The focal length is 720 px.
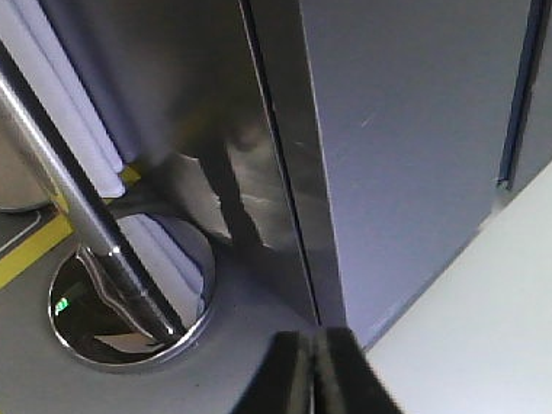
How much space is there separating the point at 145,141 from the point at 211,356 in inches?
14.58

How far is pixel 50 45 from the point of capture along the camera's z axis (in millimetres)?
1097

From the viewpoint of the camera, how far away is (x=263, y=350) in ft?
3.951

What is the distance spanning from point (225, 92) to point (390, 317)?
53.3 cm

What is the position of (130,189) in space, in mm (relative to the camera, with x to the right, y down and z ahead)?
(-281, -34, 1413)

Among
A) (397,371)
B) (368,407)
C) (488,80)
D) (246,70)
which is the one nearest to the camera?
(368,407)

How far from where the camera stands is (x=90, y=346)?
122.1 centimetres

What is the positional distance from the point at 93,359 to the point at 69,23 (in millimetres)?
538

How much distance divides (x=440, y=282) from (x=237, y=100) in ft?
2.024

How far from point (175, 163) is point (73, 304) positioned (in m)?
0.338

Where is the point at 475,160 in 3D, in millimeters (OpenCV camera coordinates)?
(287, -66, 1022)

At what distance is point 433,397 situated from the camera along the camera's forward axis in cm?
112.1

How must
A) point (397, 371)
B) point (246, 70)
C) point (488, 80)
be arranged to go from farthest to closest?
point (397, 371), point (488, 80), point (246, 70)

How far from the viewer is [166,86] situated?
890 mm

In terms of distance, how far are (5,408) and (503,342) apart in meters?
0.820

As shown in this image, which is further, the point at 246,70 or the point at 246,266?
the point at 246,266

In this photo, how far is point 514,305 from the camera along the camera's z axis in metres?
1.178

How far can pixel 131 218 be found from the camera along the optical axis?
53.61 inches

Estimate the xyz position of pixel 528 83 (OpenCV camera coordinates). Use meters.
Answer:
(0.363, -0.178, 1.023)

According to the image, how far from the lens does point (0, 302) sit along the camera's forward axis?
4.373 feet

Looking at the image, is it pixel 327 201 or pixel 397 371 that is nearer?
pixel 327 201

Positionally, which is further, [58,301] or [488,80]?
[58,301]

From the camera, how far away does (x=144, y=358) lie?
1190mm
